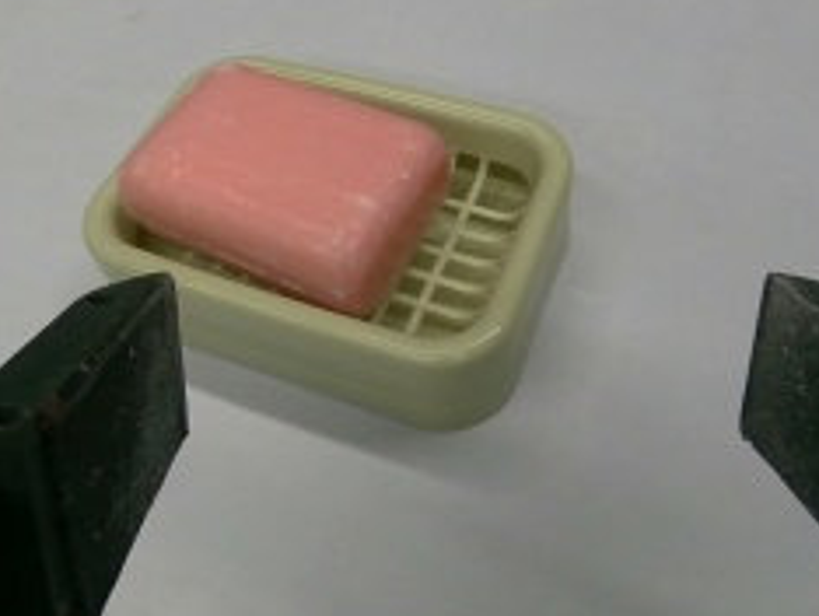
Going by the picture, should the pink soap bar be shifted left or right to make it less off-centre?
A. left
B. right
B
To drag the pink soap bar toward the middle of the image, which side of it do you hold, right or left?
A. left
B. right
B
